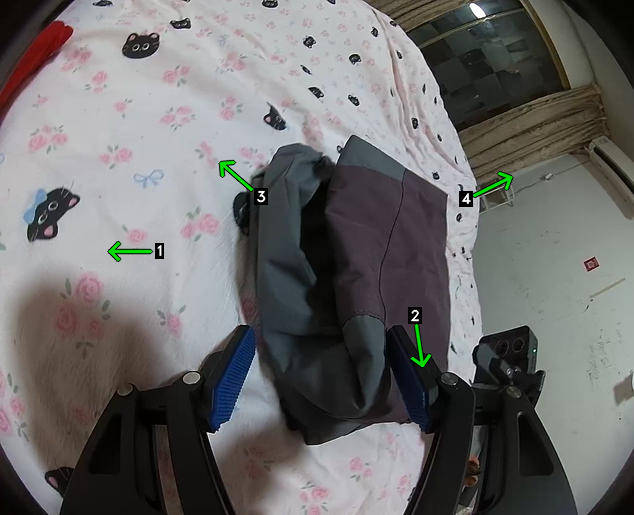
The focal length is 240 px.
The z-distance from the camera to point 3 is 138 millimeters.
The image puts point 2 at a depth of 82 millimeters.
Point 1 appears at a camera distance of 74 millimeters.
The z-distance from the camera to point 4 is 1600 millimeters.
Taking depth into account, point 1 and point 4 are 2544 millimeters apart.
